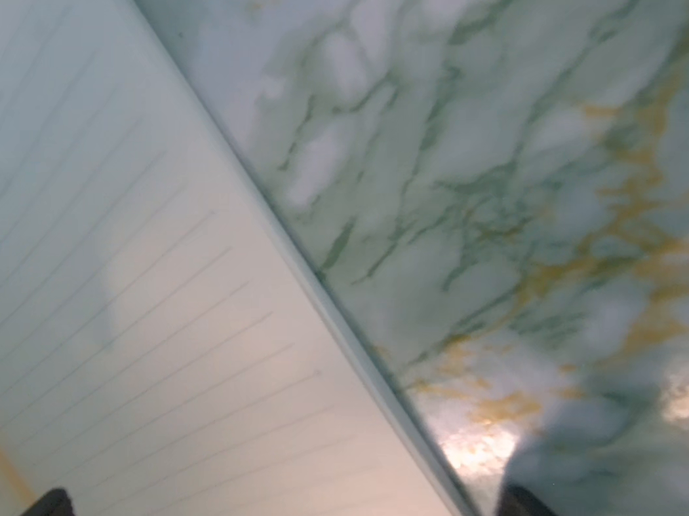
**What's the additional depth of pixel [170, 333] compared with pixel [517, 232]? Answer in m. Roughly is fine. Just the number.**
0.02

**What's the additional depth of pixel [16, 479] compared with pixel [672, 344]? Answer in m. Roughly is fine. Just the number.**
0.05

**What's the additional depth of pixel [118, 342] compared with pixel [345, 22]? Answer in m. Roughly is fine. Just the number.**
0.03

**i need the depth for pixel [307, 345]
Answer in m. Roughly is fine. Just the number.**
0.10

